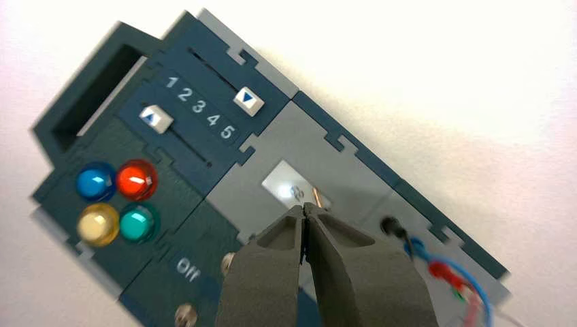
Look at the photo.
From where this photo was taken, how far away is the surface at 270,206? Seen from the camera, the surface at 270,206 lies at a depth of 21.8 centimetres.
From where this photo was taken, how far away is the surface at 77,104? Seen from the camera, the surface at 77,104 lies at a depth of 23.6 centimetres.
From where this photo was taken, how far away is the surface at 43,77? Seen from the camera, the surface at 43,77 lies at a depth of 32.7 centimetres.
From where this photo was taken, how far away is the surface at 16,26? Seen from the camera, the surface at 16,26 lies at a depth of 33.1 centimetres.
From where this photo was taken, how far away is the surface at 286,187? Seen from the camera, the surface at 286,187 lies at a depth of 21.7 centimetres.
